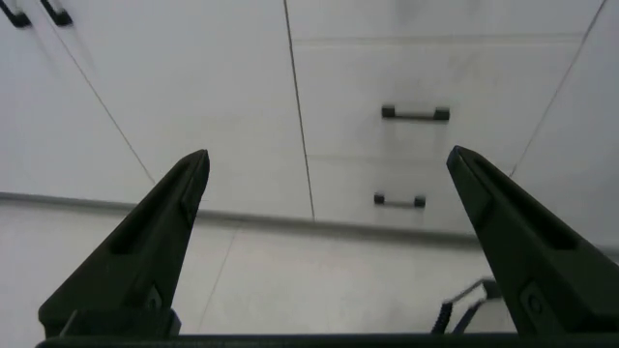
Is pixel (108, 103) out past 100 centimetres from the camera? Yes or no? no
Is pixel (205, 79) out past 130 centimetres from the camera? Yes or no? no
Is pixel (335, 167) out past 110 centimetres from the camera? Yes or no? no
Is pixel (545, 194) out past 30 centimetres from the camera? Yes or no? yes
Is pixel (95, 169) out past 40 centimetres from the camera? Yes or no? yes
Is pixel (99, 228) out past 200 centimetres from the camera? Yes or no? no
